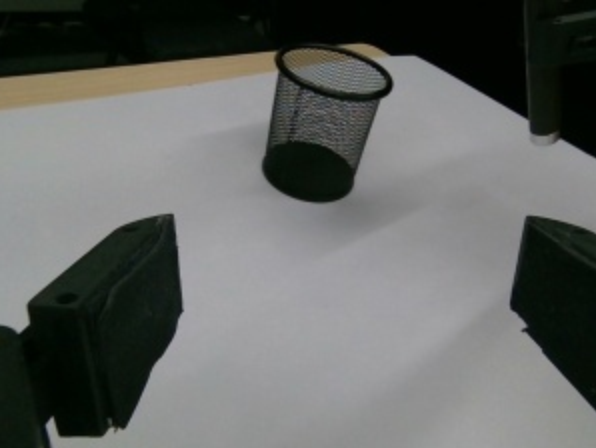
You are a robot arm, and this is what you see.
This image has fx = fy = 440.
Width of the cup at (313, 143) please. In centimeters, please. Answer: 8 cm.
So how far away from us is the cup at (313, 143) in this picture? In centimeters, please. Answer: 33 cm.
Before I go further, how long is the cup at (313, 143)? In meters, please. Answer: 0.13 m.
